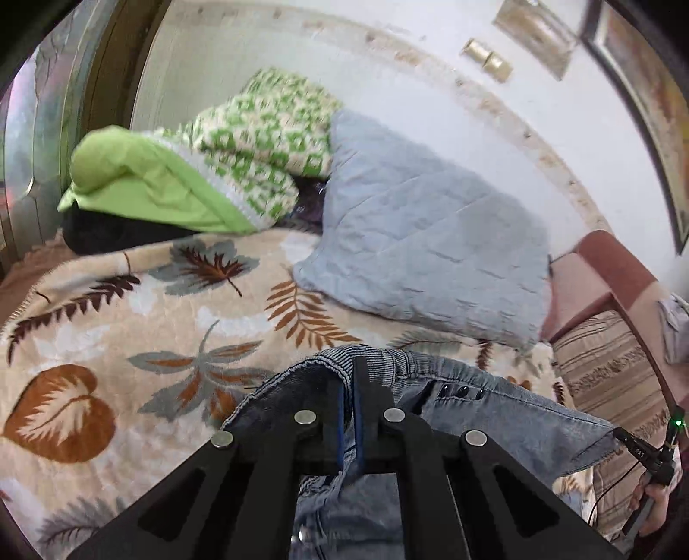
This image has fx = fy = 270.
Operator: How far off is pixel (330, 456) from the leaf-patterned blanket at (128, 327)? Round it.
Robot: 31 centimeters
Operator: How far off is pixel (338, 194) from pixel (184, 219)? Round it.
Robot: 27 centimeters
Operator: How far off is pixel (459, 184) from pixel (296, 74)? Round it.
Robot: 58 centimeters
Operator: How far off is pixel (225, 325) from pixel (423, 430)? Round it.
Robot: 30 centimeters
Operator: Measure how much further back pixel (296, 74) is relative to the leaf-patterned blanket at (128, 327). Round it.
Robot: 38 centimeters
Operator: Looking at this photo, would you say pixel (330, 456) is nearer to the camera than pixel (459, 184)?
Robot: yep
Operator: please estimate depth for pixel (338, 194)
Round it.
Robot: 47 centimeters
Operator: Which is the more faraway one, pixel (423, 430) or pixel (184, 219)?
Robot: pixel (184, 219)
